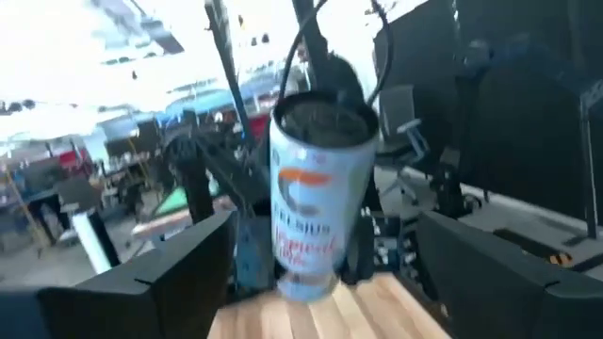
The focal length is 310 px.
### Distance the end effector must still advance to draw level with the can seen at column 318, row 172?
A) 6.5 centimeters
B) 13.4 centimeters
A

